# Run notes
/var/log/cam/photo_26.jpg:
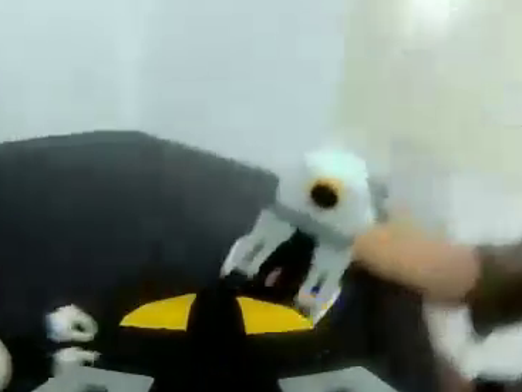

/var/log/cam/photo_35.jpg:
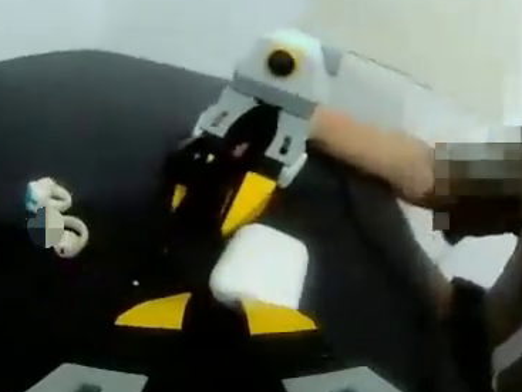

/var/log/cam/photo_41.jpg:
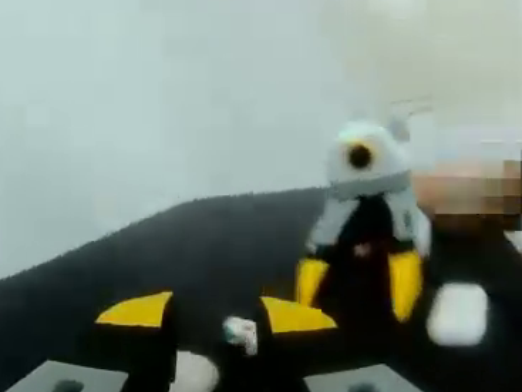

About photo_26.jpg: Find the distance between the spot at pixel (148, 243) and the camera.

The camera is 28.3 centimeters from the spot at pixel (148, 243).

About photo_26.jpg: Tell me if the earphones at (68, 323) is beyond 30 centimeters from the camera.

No.

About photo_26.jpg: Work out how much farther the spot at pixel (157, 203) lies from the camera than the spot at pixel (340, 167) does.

by 15.5 centimeters

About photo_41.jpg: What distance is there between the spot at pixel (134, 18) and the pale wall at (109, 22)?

~9.8 centimeters

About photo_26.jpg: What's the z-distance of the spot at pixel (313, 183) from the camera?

That's 22.3 centimeters.

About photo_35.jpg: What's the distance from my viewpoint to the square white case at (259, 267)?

That's 13.7 centimeters.

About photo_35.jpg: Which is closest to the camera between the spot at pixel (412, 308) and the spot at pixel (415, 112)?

Looks like the spot at pixel (412, 308).

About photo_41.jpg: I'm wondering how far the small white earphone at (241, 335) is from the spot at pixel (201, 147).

Looks like 69.3 centimeters.

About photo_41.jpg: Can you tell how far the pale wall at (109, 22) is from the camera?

That's 56.2 centimeters.

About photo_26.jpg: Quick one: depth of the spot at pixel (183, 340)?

7.8 centimeters or so.

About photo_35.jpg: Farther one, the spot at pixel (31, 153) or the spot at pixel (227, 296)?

It would be the spot at pixel (31, 153).

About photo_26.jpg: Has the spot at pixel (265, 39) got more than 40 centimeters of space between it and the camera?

Yes.

